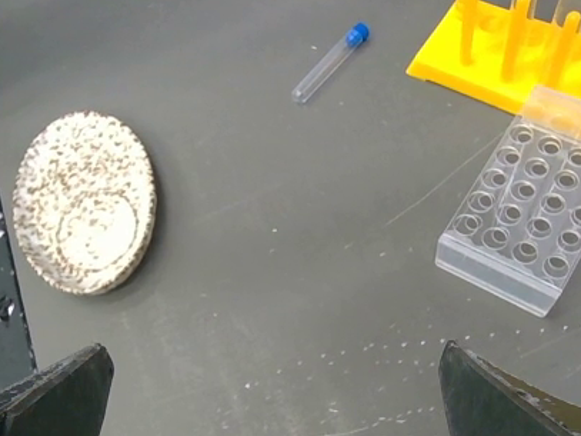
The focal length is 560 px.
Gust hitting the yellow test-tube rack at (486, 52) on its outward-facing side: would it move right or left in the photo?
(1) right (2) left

2

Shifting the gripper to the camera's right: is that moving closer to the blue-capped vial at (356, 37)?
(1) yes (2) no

1

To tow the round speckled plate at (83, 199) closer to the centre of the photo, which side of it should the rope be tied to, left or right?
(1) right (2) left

1

